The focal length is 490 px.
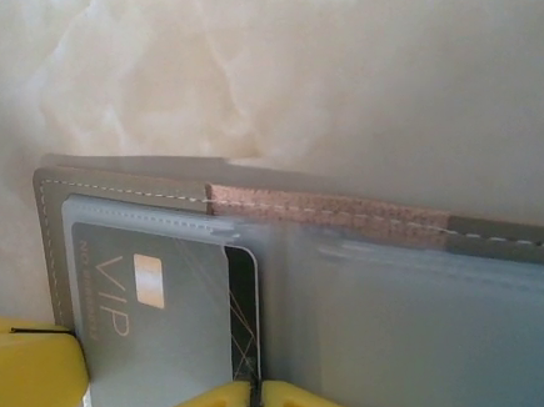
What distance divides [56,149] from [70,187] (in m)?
0.010

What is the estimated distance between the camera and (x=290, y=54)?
0.084 metres

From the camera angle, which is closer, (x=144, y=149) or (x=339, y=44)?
(x=339, y=44)

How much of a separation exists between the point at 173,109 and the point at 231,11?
0.023 m

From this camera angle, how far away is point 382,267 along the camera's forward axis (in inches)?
3.24

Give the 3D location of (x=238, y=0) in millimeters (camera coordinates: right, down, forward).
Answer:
(-6, -36, 87)

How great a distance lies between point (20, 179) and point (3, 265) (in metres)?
0.032

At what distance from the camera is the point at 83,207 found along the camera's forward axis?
0.386 ft

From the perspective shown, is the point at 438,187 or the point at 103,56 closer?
the point at 438,187

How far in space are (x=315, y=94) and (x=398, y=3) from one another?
0.061 ft

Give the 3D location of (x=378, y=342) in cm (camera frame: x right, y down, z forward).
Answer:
(1.8, 2.4, 8.5)

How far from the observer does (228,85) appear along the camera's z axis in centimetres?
9.2

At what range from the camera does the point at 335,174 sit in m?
0.084

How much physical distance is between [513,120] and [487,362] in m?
0.037

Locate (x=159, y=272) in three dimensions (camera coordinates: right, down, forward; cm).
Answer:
(-2.5, 1.5, 10.7)

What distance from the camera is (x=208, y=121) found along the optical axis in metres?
0.096

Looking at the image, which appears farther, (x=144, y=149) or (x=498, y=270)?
(x=144, y=149)

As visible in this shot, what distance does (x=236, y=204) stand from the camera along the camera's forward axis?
0.314 feet

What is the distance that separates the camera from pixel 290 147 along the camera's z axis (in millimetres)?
88

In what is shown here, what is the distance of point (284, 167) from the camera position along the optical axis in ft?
0.293

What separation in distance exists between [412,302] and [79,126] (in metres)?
0.084
